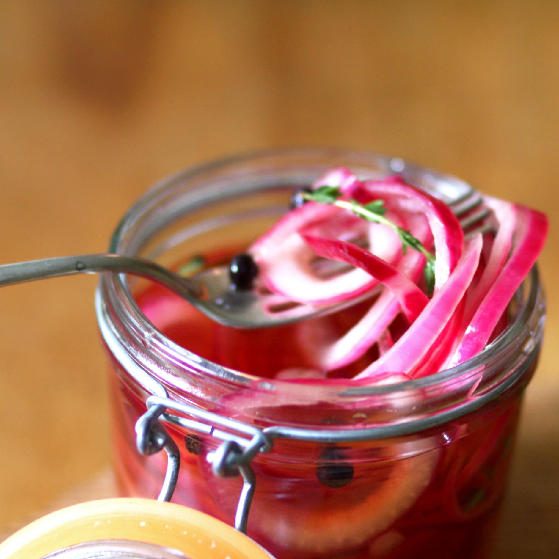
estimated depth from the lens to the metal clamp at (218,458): 18.3 centimeters
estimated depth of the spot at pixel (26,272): 20.0 centimeters
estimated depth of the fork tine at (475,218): 23.8 centimeters
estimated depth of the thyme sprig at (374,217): 21.6 centimeters
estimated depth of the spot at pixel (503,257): 21.9 centimeters
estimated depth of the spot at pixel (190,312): 23.3 centimeters
